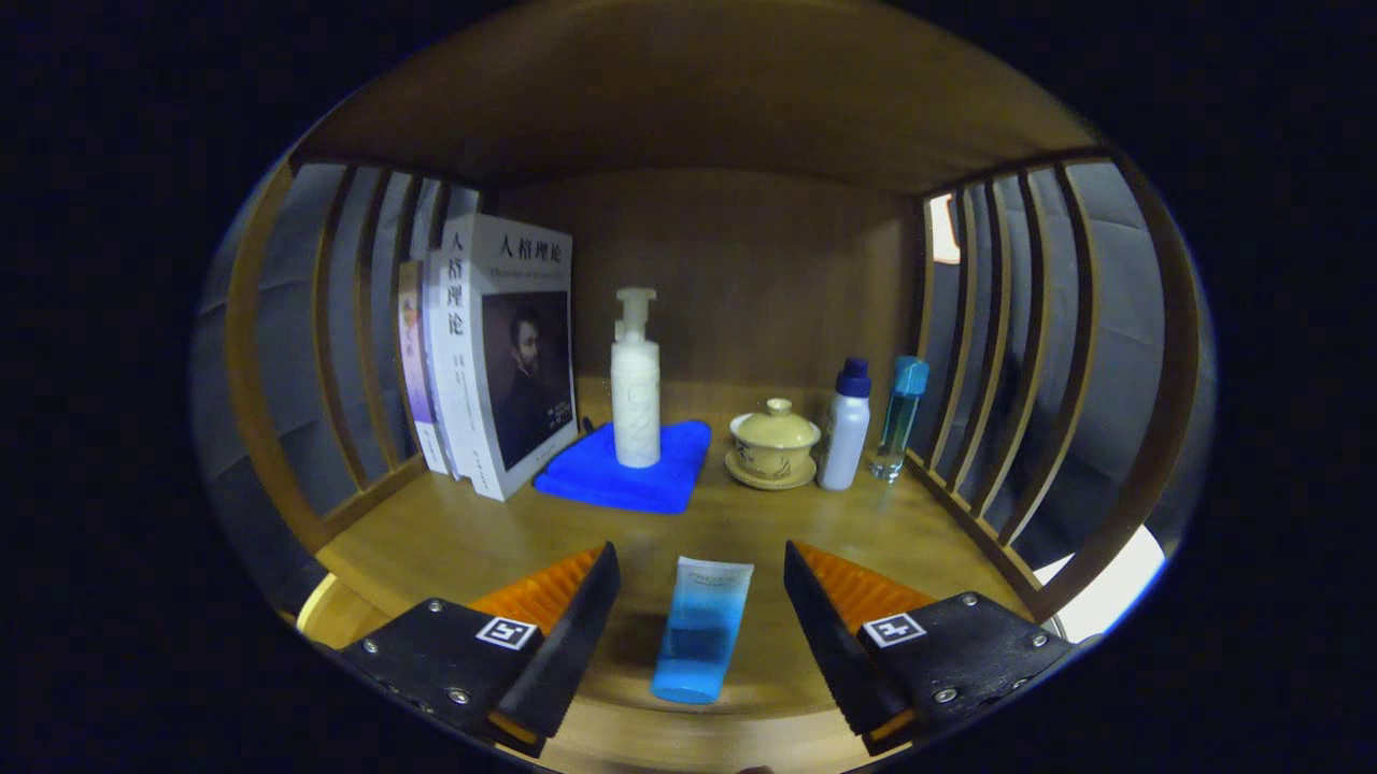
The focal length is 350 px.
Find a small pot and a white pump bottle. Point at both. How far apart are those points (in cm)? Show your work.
Small pot: at (777, 436), depth ≈ 28.3 cm
White pump bottle: at (633, 350), depth ≈ 28.6 cm
Offset in the image plane ≈ 14.4 cm
Depth offset = 28.6 - 28.3 = 0.3 cm
Distance = √(offset in the image plane² + depth offset²) = √(14.4² + 0.3²) = 14.4 cm
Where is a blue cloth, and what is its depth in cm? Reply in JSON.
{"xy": [585, 476], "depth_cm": 28.0}
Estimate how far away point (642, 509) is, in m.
0.264
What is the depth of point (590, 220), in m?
0.336
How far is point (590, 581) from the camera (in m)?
0.107
